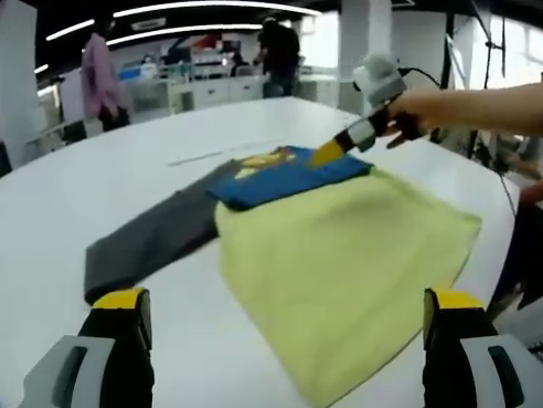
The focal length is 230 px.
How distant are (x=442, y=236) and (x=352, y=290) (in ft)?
0.565

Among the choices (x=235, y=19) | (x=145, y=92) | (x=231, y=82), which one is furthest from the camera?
(x=235, y=19)

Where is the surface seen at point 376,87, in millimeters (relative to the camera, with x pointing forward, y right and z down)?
(273, 145, -161)

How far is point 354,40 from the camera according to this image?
10.925ft

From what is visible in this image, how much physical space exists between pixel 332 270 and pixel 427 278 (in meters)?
0.115

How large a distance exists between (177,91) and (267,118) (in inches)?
68.82

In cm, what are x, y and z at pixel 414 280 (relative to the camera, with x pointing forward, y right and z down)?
(21.5, 15.7, 8.7)

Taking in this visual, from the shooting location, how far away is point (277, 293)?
21.8 centimetres

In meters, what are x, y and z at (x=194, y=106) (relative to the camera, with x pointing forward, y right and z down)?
(2.165, -0.800, -0.984)

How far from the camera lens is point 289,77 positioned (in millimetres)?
2212

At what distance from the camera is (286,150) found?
513 millimetres

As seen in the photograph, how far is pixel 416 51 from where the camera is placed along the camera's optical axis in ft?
10.435

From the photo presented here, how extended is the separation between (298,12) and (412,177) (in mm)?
6308

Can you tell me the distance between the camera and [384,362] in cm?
14.7

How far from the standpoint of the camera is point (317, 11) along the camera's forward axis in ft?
13.390

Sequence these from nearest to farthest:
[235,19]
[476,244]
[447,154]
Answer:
[476,244] → [447,154] → [235,19]

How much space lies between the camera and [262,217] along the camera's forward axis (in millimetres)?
317

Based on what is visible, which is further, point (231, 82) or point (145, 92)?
point (231, 82)

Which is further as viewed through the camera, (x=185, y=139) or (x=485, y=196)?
(x=185, y=139)

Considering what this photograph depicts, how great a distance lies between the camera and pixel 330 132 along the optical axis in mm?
652

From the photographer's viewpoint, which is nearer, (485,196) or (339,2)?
(485,196)

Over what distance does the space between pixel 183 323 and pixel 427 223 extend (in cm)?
34.1

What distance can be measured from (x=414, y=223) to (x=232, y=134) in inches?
20.81
